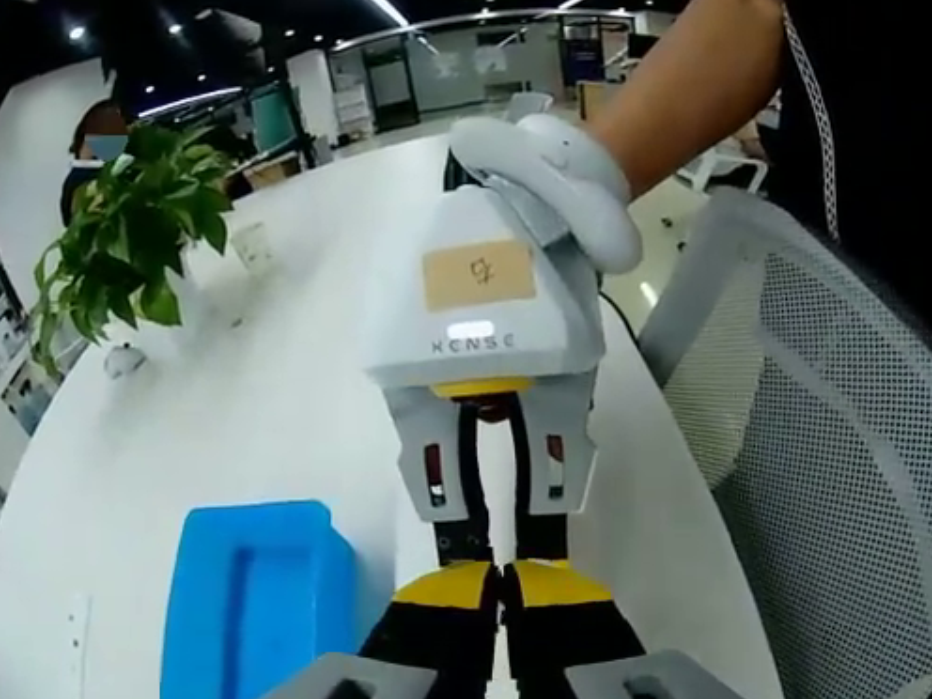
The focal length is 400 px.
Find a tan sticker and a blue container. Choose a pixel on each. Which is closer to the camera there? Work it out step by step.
Tan sticker: at (493, 269), depth: about 8.8 cm
Blue container: at (262, 592), depth: about 21.0 cm
Depths: 8.8 < 21.0
Closer to the camera: tan sticker
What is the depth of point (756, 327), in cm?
24.8
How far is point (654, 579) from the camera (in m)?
0.198
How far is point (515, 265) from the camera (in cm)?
8.8
